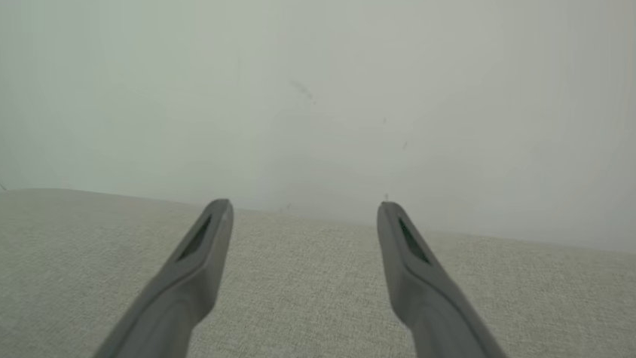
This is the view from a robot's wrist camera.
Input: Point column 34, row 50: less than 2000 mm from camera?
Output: Yes.
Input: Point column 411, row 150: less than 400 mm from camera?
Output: No.
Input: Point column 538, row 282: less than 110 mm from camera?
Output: No.
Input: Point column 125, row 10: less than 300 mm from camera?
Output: No.
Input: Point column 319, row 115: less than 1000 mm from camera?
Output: Yes.
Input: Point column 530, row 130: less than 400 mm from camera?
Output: No.
